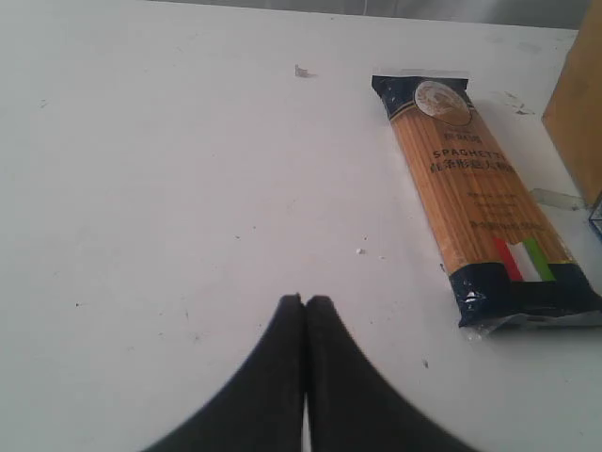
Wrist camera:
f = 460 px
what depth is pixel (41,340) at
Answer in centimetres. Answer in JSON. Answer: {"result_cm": 27.8}
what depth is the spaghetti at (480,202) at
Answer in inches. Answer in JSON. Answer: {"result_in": 14.0}
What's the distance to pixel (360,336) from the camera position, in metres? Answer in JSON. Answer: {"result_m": 0.298}
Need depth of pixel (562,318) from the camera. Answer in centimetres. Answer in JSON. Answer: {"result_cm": 30.1}
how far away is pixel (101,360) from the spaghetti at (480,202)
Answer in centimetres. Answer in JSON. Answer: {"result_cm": 28.2}
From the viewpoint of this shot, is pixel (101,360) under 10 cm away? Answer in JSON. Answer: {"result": false}
